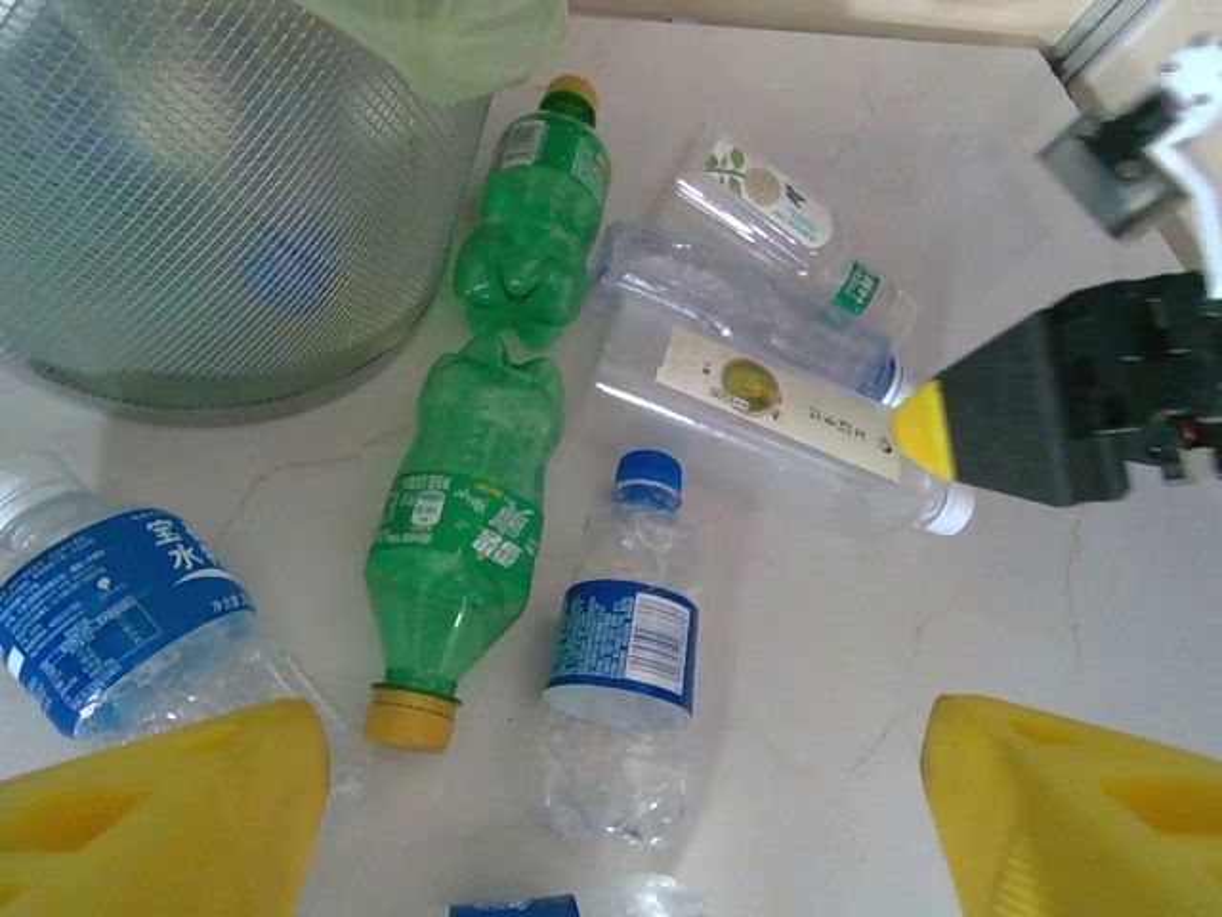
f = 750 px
Taking the green bottle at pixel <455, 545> as the fixed target, in which direction, right or left, must the white cap at pixel <35, 478> travel within the frame?
A: left
B: right
=> B
Considering only width, is the green bottle narrow enough to pass between fingers opened to 10 centimetres?
A: No
B: Yes
=> B
